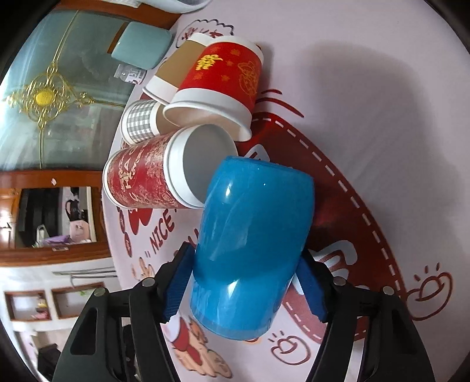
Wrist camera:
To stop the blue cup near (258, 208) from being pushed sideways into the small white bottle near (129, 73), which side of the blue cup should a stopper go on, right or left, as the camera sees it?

left

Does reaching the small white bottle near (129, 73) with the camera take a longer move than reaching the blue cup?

yes

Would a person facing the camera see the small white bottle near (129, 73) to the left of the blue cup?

no

